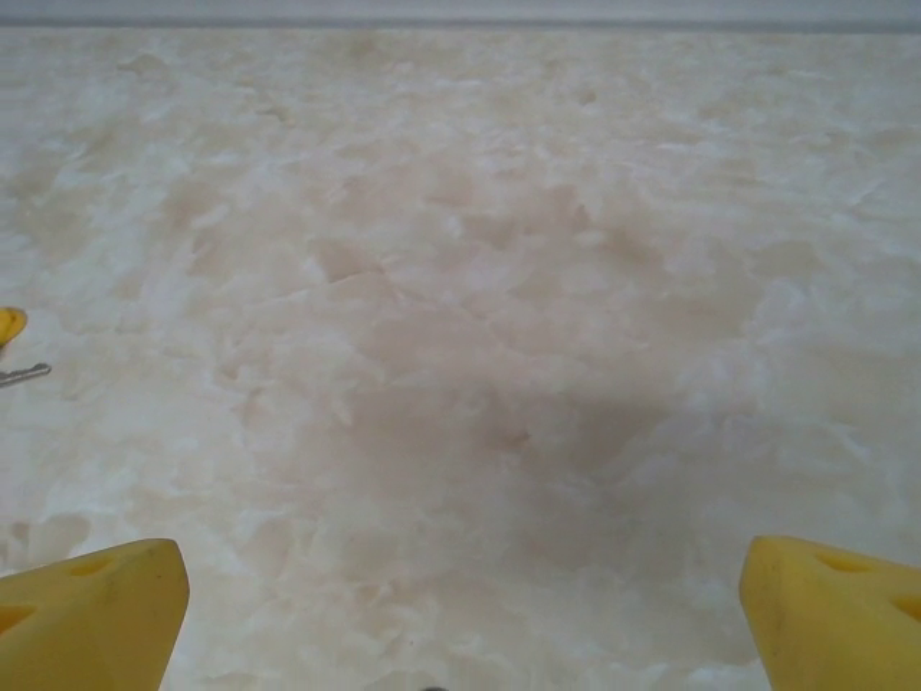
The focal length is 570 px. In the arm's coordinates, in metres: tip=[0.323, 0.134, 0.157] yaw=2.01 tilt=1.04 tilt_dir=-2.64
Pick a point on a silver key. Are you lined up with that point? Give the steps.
Silver key: at (20, 375)
Going straight down, the gripper lands at: (506, 656)
Error right in the picture ≈ -0.261 m
Error up in the picture ≈ 0.141 m
Picture right, in the arm's axes = (cos(yaw), sin(yaw)) = (cos(2.01), sin(2.01)) = (-0.425, 0.905)
Picture up, in the arm's axes = (-sin(yaw), cos(yaw)) = (-0.905, -0.425)
Move = error right · picture right + error up · picture up = -0.261 · (-0.425, 0.905) + 0.141 · (-0.905, -0.425) = (-0.017, -0.296) m
Goal = tip + move = (0.323, 0.134) + (-0.017, -0.296) = (0.306, -0.162) m
Distance to move = √((-0.017)² + (-0.296)²) = 0.296 m
Lined up (within 0.02 m)? 0.296 ≥ 0.02, so no
